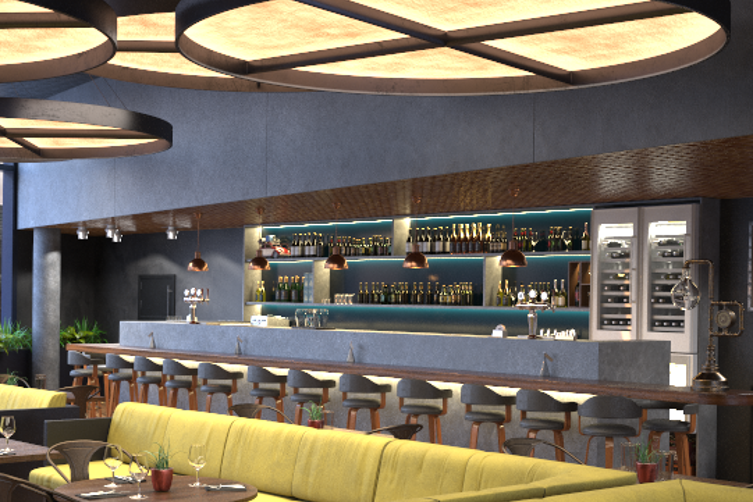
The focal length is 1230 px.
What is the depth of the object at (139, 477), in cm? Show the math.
Opposite edges: (138, 453), (141, 499)
Real size: about 22.3 cm
Apparent size = sqrt((141 - 138)^2 + (499 - 453)^2) = 46 px
Depth = focal length * real size / apparent size = 1230 * 22.3 / 46 = 596.3 cm
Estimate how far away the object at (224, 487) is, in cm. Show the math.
Opposite edges: (195, 487), (246, 487)
Real size: about 25.7 cm
Apparent size = 246 - 195 = 51 px
Depth = focal length * real size / apparent size = 1230 * 25.7 / 51 = 619.8 cm
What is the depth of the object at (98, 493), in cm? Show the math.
Opposite edges: (77, 496), (125, 491)
Real size: about 23.3 cm
Apparent size = sqrt((125 - 77)^2 + (496 - 491)^2) = 48 px
Depth = focal length * real size / apparent size = 1230 * 23.3 / 48 = 597.1 cm
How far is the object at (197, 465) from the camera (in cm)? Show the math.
Opposite edges: (196, 444), (196, 487)
Real size: about 22.4 cm
Apparent size = 487 - 444 = 43 px
Depth = focal length * real size / apparent size = 1230 * 22.4 / 43 = 640.7 cm
